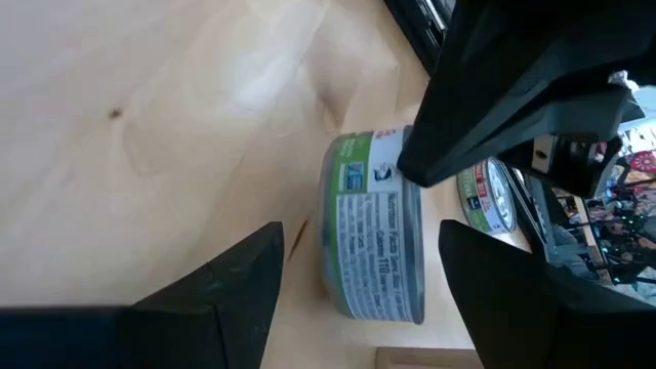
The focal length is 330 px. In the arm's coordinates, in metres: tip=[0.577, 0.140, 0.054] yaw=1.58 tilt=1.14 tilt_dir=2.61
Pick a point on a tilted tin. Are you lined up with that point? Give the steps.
Tilted tin: at (492, 195)
Where the gripper would land, going straight down: (261, 268)
Offset right in the image ≈ 0.242 m
Offset up in the image ≈ 0.120 m
Image right, in the arm's axes = (cos(yaw), sin(yaw)) = (cos(1.58), sin(1.58)) = (-0.009, 1.000)
Image up, in the arm's axes = (-sin(yaw), cos(yaw)) = (-1.000, -0.009)
Move = offset right × image right + offset up × image up = 0.242 × (-0.009, 1.000) + 0.120 × (-1.000, -0.009) = (-0.122, 0.241) m
Goal = tip + move = (0.577, 0.140) + (-0.122, 0.241) = (0.455, 0.381) m
Distance to move = √((-0.122)² + 0.241²) = 0.270 m
Lined up (within 0.02 m)? 0.270 ≥ 0.02, so no
